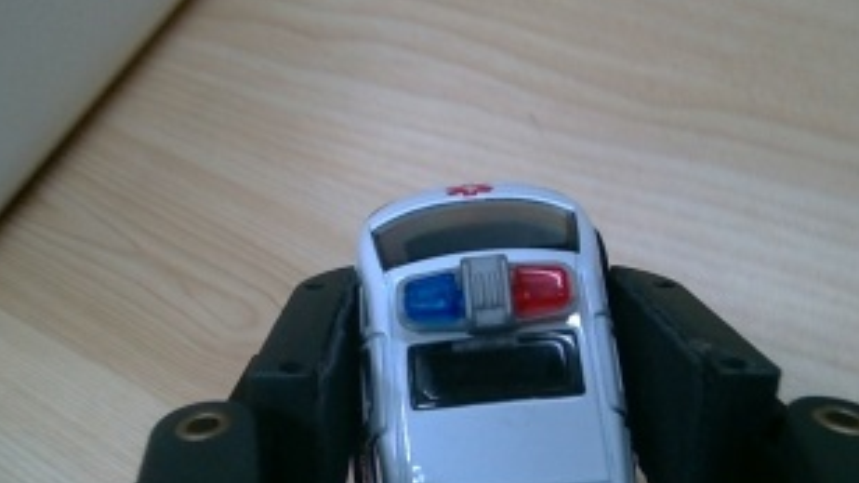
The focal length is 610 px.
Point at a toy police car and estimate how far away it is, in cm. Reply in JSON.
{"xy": [495, 467], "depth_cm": 7.9}
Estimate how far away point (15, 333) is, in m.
0.203
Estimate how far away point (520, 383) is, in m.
0.085
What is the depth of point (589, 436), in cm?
8.1
